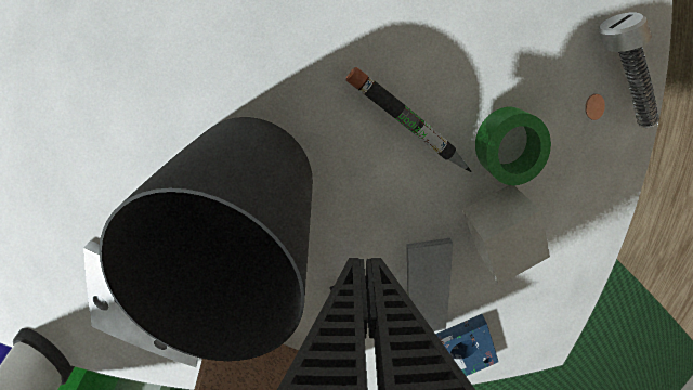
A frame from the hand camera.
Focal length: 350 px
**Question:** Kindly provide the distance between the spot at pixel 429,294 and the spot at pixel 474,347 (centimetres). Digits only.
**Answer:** 9.0

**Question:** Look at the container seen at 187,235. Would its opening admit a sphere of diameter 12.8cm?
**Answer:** No.

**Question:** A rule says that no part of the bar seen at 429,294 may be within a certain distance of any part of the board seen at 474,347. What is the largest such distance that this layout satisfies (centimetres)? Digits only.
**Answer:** 0.8

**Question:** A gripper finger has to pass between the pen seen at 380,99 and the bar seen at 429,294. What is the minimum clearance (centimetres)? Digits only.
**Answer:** 5.3

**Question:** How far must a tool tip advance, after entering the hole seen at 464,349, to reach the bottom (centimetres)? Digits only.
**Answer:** 1.3

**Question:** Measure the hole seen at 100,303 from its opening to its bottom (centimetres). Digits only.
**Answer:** 0.5

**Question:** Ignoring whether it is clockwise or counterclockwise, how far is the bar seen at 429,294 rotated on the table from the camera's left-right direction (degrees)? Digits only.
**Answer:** 84

